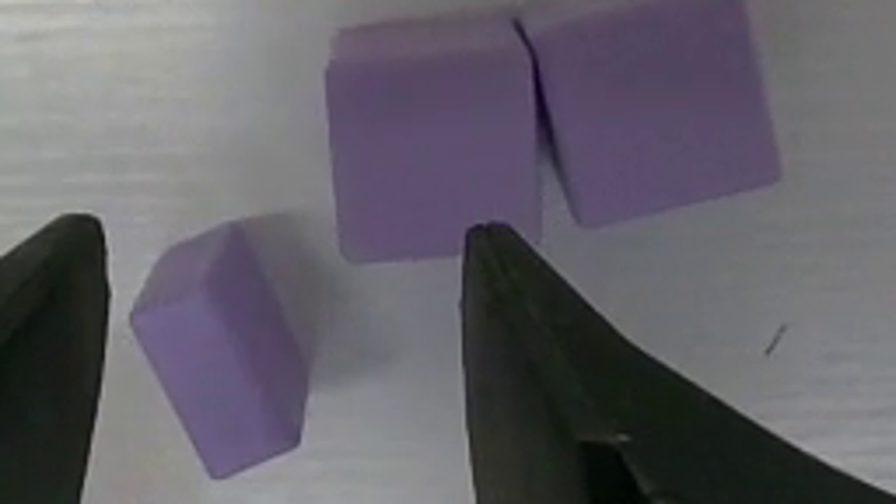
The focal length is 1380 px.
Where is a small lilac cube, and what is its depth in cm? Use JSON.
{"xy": [645, 61], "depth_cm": 19.2}
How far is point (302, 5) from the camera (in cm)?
22.2
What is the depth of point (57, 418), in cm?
12.4
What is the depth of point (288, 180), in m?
0.23
